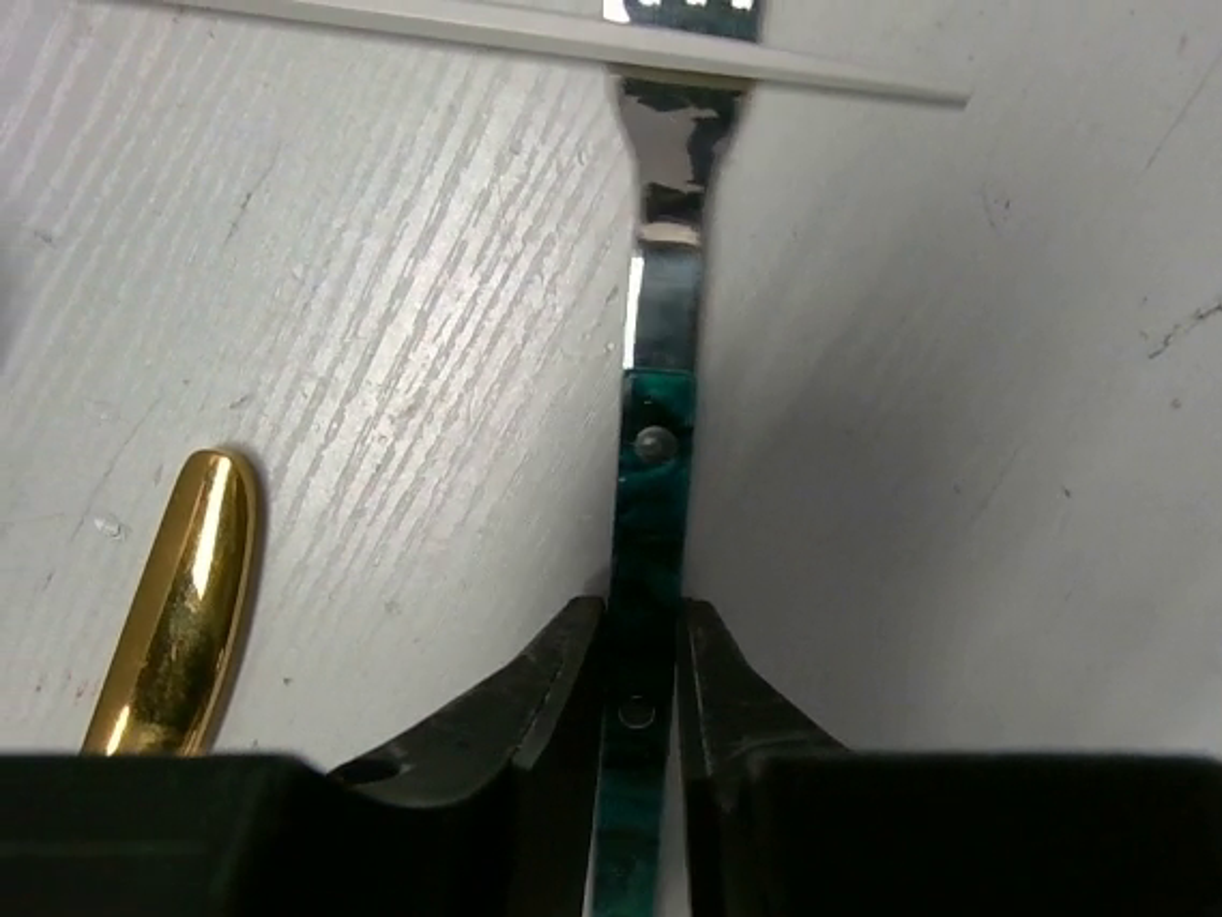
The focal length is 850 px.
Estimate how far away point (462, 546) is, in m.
0.147
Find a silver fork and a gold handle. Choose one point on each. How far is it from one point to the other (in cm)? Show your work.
Silver fork: pixel (679, 123), depth ≈ 13.5 cm
Gold handle: pixel (164, 692), depth ≈ 14.4 cm
Gap across the image ≈ 12.9 cm
Depth gap = 14.4 − 13.5 = 0.9 cm
Straight-line distance = √(gap across the image² + depth gap²) = √(12.9² + 0.9²) = 12.9 cm
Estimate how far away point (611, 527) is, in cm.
14.8
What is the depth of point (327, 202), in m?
0.134
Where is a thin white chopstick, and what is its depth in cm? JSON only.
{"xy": [660, 52], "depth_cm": 13.2}
